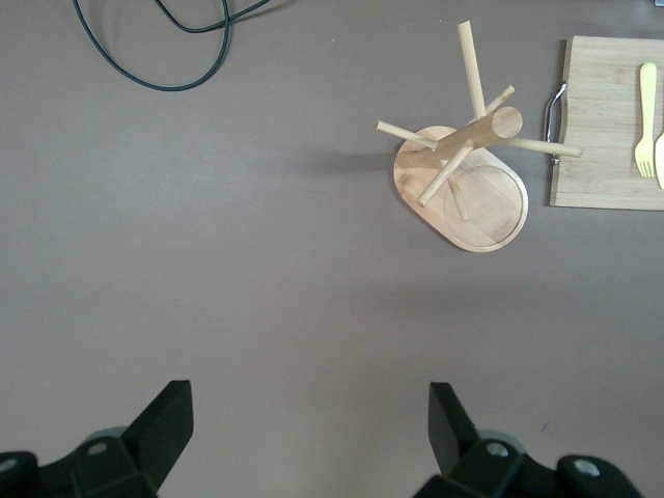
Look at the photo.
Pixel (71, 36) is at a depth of 55.8 centimeters.
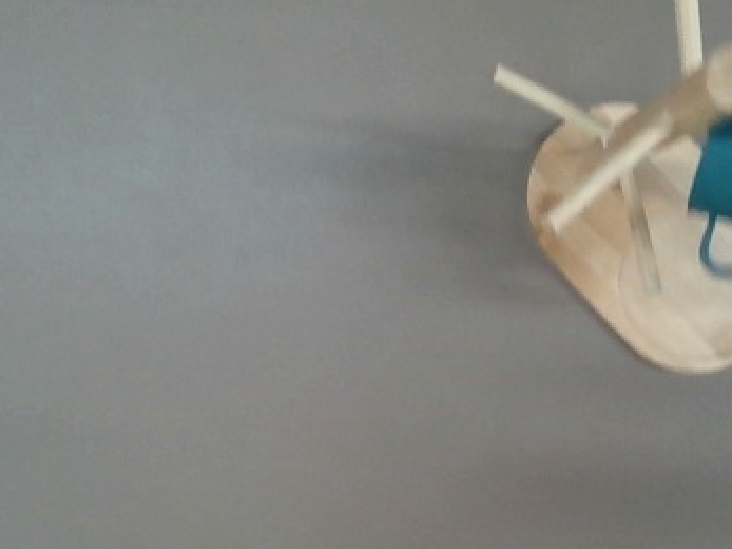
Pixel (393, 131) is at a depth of 60.3 centimeters.
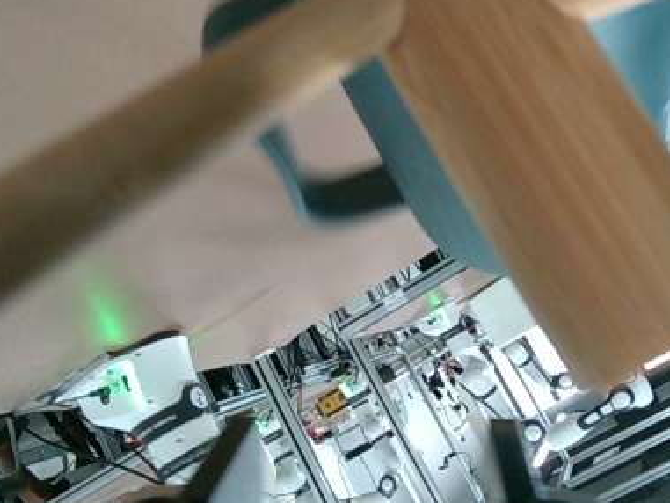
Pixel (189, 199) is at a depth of 71.8 centimeters.
